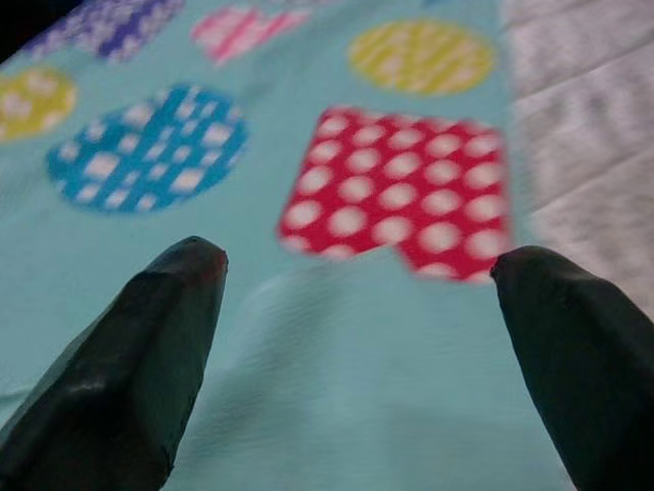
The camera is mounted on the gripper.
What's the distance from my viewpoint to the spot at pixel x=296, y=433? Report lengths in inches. 6.8 in
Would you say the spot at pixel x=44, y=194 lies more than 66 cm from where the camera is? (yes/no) No
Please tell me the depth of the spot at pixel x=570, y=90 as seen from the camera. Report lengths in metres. 0.371 m
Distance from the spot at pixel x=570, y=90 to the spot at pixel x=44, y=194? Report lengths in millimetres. 426 mm
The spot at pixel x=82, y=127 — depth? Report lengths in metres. 0.313 m
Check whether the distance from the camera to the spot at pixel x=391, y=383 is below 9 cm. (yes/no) No
